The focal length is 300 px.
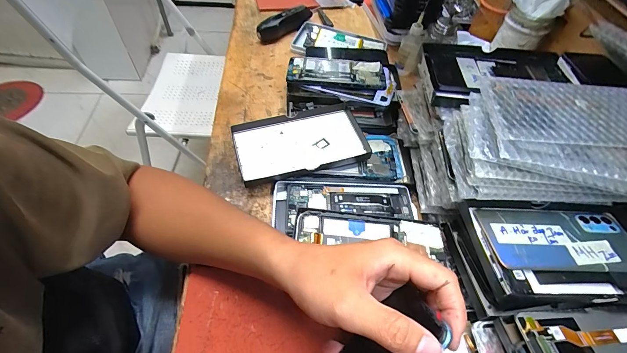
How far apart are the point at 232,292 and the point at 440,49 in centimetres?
38.0

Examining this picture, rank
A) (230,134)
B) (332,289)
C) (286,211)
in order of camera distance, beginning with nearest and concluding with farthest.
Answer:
(332,289), (286,211), (230,134)

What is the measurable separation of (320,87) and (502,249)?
318mm

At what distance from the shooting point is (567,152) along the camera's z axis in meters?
0.28

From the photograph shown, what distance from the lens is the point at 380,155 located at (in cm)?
43.7

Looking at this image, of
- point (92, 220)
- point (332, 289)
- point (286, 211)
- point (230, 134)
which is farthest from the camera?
point (230, 134)

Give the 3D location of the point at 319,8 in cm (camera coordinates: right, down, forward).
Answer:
(1.3, -36.3, 65.1)

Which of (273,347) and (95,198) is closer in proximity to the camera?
(95,198)

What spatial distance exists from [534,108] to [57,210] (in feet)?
1.43

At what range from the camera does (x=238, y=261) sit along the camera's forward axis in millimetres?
270

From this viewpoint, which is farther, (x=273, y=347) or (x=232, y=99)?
(x=232, y=99)

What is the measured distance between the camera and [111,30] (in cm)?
120.3

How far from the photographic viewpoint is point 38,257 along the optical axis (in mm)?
241

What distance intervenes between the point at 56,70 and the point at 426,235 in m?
1.61

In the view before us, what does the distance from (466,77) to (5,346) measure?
1.645 ft

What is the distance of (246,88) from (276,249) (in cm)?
34.5

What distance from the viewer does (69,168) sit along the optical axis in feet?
0.84

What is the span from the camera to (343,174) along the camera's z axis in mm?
413

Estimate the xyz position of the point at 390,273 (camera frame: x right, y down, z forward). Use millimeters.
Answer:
(55, 70, 217)

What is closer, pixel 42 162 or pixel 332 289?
pixel 332 289

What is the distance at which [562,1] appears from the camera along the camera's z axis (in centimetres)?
45.6

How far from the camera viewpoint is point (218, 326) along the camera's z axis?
301 millimetres

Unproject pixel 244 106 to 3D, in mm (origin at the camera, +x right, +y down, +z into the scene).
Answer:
(-111, -113, 485)
